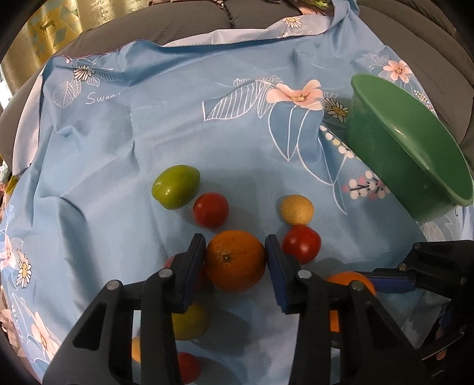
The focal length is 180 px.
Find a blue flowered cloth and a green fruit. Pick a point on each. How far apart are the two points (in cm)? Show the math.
Blue flowered cloth: at (147, 133), depth ~ 16.4 cm
Green fruit: at (175, 186), depth ~ 13.7 cm
Gap in the image plane ~ 7.1 cm
Depth gap = 16.4 - 13.7 = 2.7 cm
Distance = sqrt(gap in the image plane**2 + depth gap**2) = sqrt(7.1**2 + 2.7**2) = 7.6 cm
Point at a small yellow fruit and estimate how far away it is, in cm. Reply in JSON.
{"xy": [297, 209], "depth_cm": 13.0}
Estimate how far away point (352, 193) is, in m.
0.134
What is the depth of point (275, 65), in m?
0.294
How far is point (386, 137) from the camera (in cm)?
9.9
